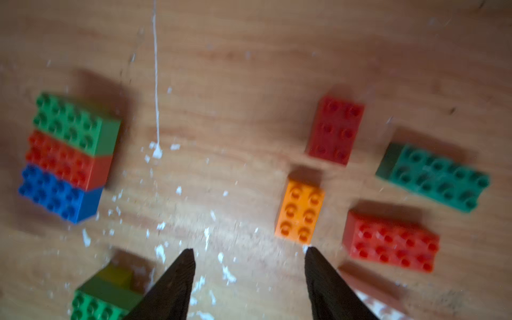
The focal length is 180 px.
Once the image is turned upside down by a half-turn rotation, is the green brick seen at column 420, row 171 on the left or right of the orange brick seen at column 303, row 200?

left

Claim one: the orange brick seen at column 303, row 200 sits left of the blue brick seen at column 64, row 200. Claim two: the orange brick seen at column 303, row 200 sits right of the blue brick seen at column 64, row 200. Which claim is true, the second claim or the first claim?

the second claim

